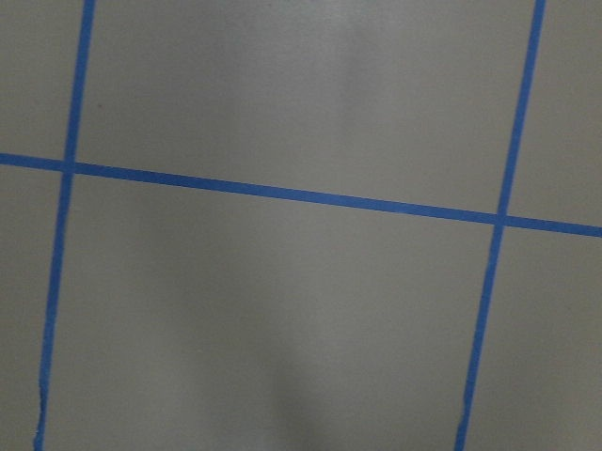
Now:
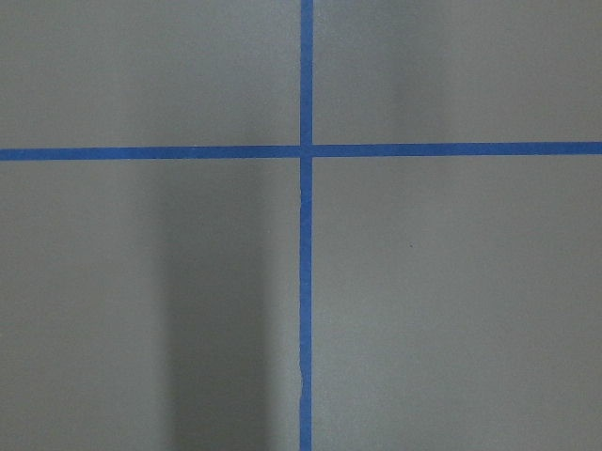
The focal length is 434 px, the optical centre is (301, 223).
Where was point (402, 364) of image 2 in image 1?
[526, 392]
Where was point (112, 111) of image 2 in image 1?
[305, 154]
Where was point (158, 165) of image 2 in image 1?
[342, 208]
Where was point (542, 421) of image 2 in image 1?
out of view
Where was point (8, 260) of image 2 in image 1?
[190, 282]
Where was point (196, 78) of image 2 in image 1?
[386, 134]
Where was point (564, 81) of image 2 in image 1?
out of view
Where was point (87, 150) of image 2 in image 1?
[278, 188]
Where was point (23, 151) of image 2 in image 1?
[214, 182]
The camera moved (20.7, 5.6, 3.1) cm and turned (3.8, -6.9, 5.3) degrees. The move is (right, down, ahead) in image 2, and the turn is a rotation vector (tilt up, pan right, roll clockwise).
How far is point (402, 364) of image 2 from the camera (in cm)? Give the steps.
Same point in image 1: (526, 392)
Lens distortion: small
Corrected for the turn = (526, 392) rotated by (-3.8, 6.9, -5.3) degrees = (623, 414)
Parallax in x = 623 − 402 = 221 px
Pixels from centre = 623 − 301 = 322 px
Depth = (focal length × move right − pixels from centre × move ahead) ÷ parallax = (434 × 20.7 − 322 × 3.1) ÷ 221 = (8983.8 − 998.2) ÷ 221 = 7985.6 ÷ 221 = 36.1 cm
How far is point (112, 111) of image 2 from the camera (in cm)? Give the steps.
Same point in image 1: (305, 154)
Lens distortion: small
Corrected for the turn = (305, 154) rotated by (-3.8, 6.9, -5.3) degrees = (352, 180)
Parallax in x = 352 − 112 = 240 px
Pixels from centre = 352 − 301 = 51 px
Depth = (focal length × move right − pixels from centre × move ahead) ÷ parallax = (434 × 20.7 − 51 × 3.1) ÷ 240 = (8983.8 − 158.1) ÷ 240 = 8825.7 ÷ 240 = 36.8 cm
